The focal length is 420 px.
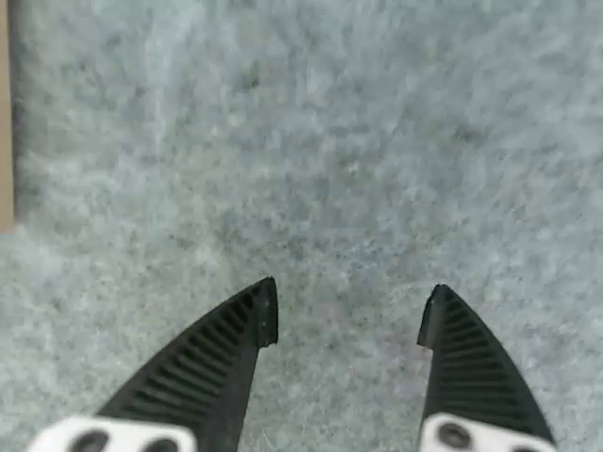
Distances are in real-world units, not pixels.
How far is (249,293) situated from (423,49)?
0.083 metres

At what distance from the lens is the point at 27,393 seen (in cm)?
13.3

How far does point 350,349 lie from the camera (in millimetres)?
138

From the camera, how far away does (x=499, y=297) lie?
13.8 cm

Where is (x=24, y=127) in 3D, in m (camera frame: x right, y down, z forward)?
(-0.079, -0.027, 0.117)

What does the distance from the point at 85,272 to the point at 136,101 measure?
5.3 centimetres

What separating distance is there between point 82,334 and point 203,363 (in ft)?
0.199

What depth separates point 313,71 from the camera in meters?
0.119

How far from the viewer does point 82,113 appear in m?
0.117

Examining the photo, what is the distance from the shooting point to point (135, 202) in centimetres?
12.3

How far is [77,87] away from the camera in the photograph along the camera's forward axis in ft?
0.381

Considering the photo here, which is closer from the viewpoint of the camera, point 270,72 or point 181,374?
point 181,374

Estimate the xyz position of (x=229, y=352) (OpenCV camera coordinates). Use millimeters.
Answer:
(-18, 29, 96)

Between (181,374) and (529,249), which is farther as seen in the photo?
(529,249)

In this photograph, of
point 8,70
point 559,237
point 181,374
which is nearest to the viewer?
point 181,374

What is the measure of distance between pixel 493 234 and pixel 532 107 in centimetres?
3.9

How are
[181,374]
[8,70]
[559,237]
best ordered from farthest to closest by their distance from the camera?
[559,237] > [8,70] > [181,374]

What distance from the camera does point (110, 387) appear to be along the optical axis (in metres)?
0.135

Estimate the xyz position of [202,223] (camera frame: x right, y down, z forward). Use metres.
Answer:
(-0.032, -0.001, 0.126)

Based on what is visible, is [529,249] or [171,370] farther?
[529,249]

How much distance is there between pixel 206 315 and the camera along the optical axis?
10.4cm

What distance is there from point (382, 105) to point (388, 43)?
0.017m

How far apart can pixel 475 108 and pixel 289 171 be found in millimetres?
57
